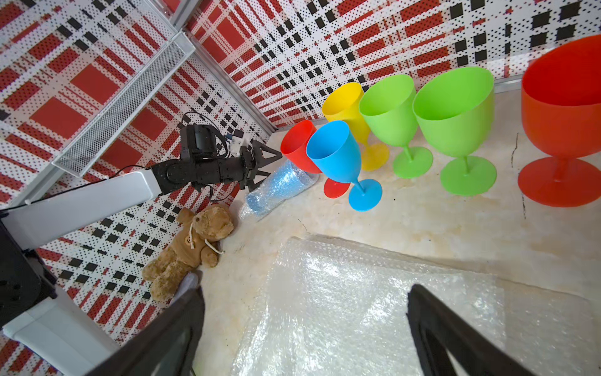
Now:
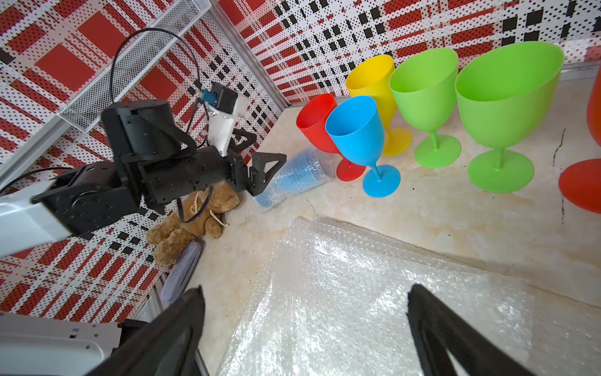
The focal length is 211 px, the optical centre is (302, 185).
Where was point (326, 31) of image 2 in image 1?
[302, 62]
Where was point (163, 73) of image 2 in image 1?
[153, 112]
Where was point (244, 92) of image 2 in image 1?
[232, 122]
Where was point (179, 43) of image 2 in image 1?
[167, 84]
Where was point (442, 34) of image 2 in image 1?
[405, 57]
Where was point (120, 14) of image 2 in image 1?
[110, 64]
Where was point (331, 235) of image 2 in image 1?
[322, 252]
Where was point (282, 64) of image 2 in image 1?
[266, 93]
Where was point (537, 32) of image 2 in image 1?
[485, 51]
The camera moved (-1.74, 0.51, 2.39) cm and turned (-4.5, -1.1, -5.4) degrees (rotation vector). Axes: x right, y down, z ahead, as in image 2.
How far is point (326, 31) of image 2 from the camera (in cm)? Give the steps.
Same point in image 1: (302, 62)
Lens distortion: small, but non-square pixels can throw off triangulation
Depth ≈ 56.5 cm
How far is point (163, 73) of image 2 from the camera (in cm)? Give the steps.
Same point in image 1: (153, 112)
Lens distortion: small, but non-square pixels can throw off triangulation
Depth ≈ 61.6 cm
